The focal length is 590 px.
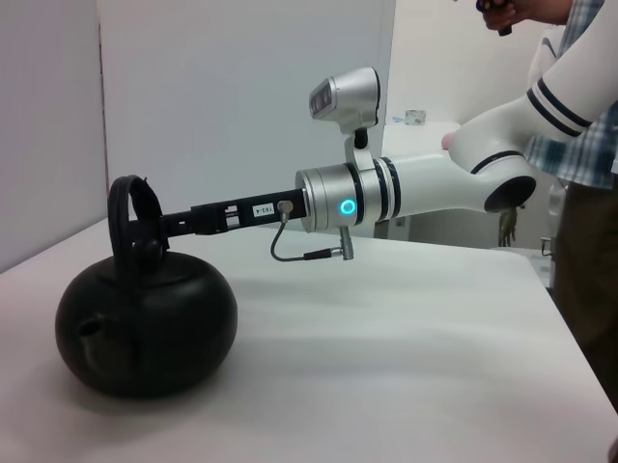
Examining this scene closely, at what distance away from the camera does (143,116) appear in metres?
0.832

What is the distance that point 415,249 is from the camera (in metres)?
0.789

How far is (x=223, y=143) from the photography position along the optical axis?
2.732 ft

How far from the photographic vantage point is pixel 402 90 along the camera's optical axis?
250.1 cm

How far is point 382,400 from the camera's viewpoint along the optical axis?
1.447ft

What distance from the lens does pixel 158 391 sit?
1.352 feet

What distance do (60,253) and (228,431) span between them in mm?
415

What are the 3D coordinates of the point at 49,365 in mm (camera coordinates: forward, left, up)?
(469, 200, -104)

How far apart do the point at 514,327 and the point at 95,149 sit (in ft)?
1.926

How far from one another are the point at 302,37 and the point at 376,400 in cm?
51.1

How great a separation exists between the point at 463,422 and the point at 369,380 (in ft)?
0.259

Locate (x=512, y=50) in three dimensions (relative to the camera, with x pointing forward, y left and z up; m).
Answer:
(2.381, -0.839, 0.737)

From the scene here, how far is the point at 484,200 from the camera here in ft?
1.625

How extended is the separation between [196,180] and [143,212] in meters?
0.406

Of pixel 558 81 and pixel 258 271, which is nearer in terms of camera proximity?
pixel 558 81

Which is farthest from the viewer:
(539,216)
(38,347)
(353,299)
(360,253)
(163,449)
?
(539,216)

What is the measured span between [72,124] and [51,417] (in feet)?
1.503

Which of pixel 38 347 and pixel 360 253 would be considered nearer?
pixel 38 347

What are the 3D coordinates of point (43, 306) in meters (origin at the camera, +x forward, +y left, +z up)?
(0.573, 0.250, -0.070)

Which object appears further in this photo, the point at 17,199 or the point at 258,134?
the point at 258,134

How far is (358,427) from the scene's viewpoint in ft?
1.340

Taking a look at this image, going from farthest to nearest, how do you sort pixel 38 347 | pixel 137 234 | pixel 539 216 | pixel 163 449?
1. pixel 539 216
2. pixel 38 347
3. pixel 137 234
4. pixel 163 449

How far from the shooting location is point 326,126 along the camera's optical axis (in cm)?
80.8
